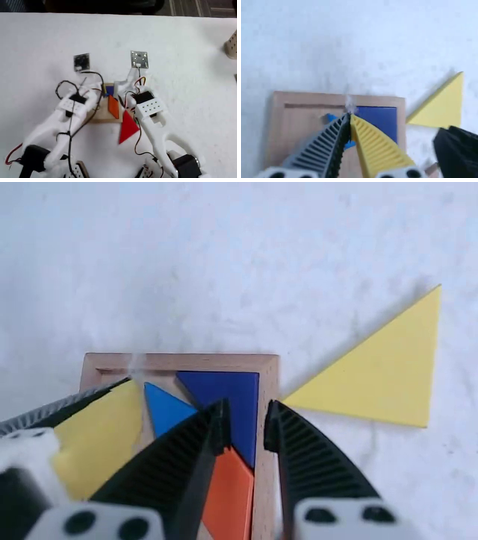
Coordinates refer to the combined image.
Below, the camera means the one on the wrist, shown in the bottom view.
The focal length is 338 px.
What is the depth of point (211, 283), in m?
0.21
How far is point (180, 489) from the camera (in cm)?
9.0
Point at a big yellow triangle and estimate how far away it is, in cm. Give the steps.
Pixel: (381, 373)
Edge pixels: (361, 342), (422, 427)
Size in the image = √((422 - 361)² + (427 - 342)²) = 105 px
True size ≈ 4.9 cm
Depth = focal length × true size / size in the image = 338 × 4.9 / 105 = 15.8 cm
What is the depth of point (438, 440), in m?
0.16
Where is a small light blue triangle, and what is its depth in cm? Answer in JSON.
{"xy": [165, 406], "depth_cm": 18.9}
